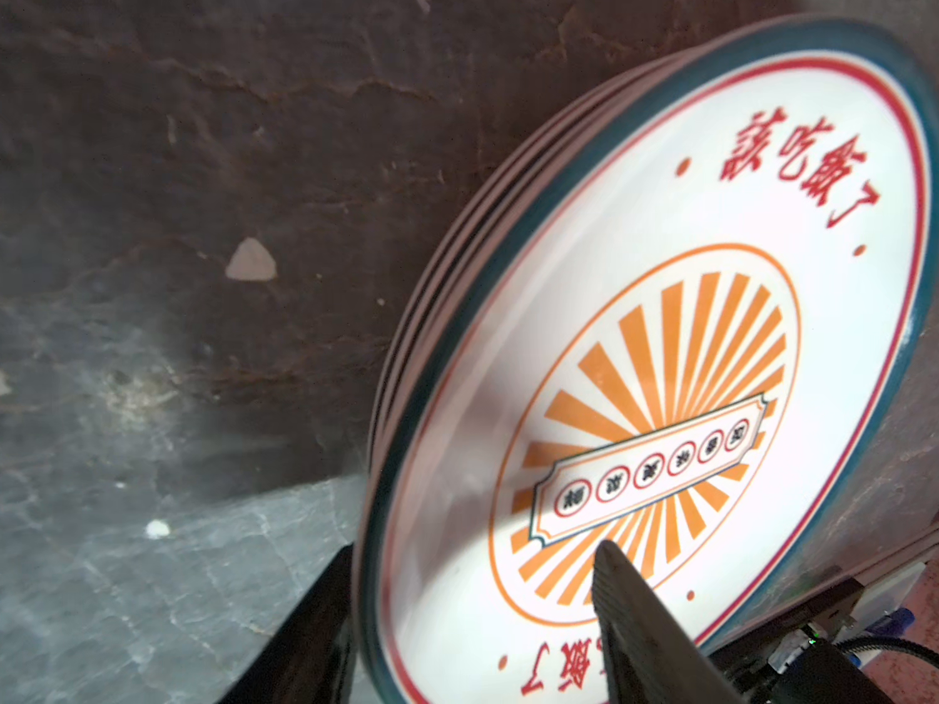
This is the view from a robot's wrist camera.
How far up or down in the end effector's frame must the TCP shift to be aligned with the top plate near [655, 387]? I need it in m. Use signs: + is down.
-0.026
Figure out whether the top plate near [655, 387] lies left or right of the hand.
right
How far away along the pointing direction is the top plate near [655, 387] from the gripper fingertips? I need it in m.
0.028
